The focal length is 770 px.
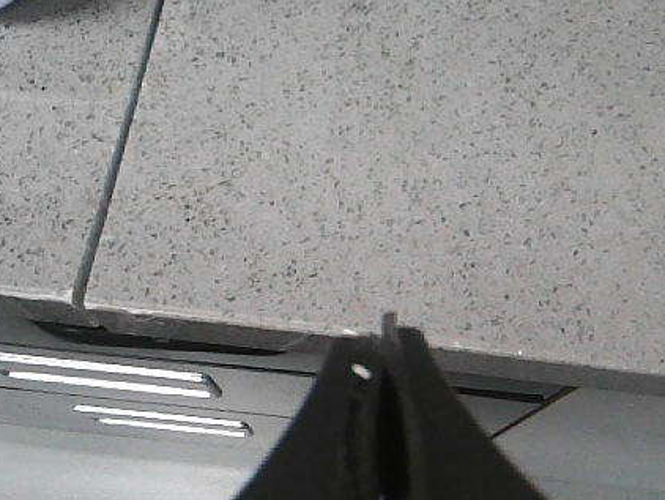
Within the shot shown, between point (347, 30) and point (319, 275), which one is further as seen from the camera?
point (347, 30)

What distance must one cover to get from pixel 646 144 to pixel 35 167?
0.242m

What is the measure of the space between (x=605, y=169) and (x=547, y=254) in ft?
0.147

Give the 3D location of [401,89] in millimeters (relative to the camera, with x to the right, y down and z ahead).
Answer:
(28, -66, 316)

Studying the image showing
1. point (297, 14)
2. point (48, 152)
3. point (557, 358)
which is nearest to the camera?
point (557, 358)

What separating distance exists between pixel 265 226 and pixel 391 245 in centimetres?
4.8

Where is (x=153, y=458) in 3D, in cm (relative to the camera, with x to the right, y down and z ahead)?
(-25.7, 29.7, 116.8)

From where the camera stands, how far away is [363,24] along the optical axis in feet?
1.071

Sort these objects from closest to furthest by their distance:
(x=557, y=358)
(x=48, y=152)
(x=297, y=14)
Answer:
(x=557, y=358)
(x=48, y=152)
(x=297, y=14)

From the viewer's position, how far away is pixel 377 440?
0.096 m

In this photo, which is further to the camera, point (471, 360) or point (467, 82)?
point (467, 82)

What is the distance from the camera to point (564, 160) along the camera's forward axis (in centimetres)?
30.5

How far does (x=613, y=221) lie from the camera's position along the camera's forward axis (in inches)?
11.65

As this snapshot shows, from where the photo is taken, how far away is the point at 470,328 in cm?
28.2

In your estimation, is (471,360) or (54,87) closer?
(471,360)

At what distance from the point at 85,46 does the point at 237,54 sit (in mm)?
63

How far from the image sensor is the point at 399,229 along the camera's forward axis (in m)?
0.295

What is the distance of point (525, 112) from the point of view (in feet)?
1.024

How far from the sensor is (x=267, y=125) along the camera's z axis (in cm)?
31.1

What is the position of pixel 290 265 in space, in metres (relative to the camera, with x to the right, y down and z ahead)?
(-0.015, 0.006, 0.290)

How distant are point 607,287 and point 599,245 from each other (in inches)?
0.66

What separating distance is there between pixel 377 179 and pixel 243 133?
2.24 inches

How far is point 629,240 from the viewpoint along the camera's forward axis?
293 mm
